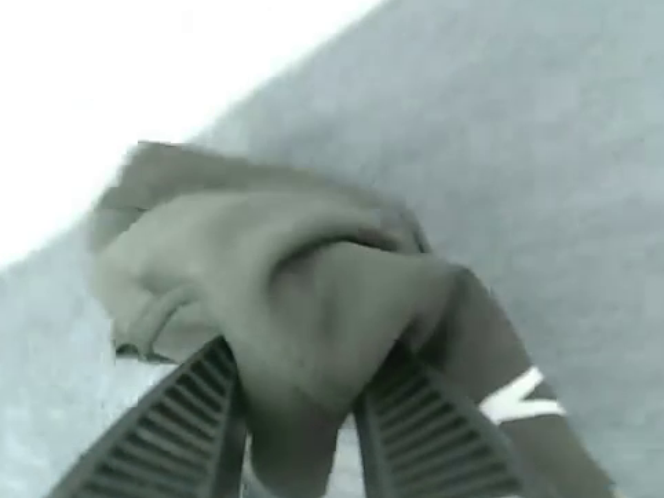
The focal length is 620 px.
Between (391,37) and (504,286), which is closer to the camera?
(504,286)

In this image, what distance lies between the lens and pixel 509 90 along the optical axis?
0.33 meters

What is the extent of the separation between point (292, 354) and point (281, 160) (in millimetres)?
255

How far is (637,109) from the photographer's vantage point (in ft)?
0.98

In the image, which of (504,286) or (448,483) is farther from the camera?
(504,286)

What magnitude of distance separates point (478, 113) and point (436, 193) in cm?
5.0

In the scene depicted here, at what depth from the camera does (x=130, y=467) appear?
0.285ft

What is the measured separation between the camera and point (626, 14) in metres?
0.32

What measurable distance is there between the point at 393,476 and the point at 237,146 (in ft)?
0.99

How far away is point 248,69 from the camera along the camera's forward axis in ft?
1.27

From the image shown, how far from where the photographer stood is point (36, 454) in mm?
338

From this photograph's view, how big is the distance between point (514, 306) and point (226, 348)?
0.657 ft

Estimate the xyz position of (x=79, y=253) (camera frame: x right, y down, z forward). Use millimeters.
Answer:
(-151, 3, 374)

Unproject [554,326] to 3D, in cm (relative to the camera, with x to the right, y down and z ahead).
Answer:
(10.0, 3.5, 28.0)

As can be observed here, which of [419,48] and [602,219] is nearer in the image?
[602,219]

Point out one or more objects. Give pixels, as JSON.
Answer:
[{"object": "bunched dark shirt", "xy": [296, 271]}]

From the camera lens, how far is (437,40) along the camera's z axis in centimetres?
35.1

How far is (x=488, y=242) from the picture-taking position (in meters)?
0.30
